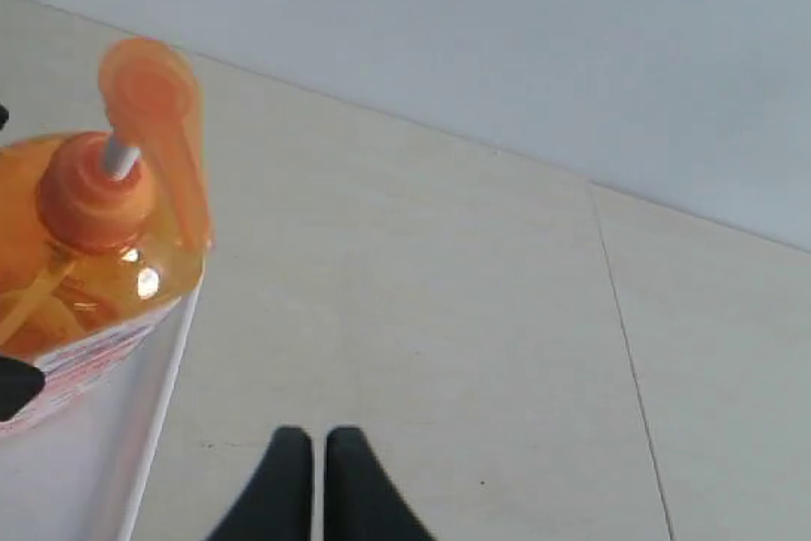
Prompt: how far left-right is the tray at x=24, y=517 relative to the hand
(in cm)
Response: left: 16

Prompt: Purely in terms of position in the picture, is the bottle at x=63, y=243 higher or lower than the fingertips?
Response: Higher.

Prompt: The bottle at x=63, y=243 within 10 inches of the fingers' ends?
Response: Yes.

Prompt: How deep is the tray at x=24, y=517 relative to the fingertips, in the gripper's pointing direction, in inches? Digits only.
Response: 9

